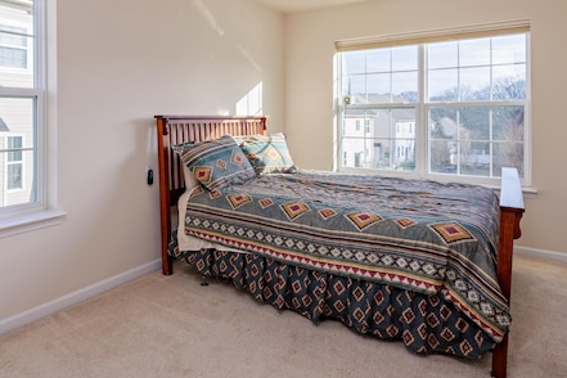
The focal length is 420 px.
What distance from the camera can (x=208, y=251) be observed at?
115 inches

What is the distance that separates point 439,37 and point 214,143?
7.92ft

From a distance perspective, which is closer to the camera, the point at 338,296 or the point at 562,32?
the point at 338,296

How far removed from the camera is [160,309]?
103 inches

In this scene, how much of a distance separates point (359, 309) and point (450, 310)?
0.44 m

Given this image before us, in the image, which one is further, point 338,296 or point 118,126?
point 118,126

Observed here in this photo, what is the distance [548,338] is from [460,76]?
2.48 m

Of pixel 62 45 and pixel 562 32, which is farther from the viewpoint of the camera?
pixel 562 32

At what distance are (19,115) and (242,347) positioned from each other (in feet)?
6.02

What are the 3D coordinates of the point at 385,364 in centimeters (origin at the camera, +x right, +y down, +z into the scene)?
(47, 83, 214)

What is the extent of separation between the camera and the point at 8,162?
232cm

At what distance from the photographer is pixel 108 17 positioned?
2.69m

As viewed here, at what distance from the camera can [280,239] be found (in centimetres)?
255

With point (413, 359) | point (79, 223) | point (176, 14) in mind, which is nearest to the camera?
point (413, 359)

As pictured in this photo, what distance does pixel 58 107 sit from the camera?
2448mm

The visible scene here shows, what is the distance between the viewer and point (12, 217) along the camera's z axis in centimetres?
234

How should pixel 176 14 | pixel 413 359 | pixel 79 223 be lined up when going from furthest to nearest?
pixel 176 14
pixel 79 223
pixel 413 359

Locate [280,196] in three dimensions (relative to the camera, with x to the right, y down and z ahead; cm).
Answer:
(-2, 4, 271)

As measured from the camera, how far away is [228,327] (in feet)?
7.94

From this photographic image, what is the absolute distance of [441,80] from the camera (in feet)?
13.7

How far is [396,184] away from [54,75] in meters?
2.45

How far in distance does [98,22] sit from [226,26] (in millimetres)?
1445

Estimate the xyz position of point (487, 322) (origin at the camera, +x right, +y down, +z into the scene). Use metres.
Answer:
(0.88, 0.57, 1.98)
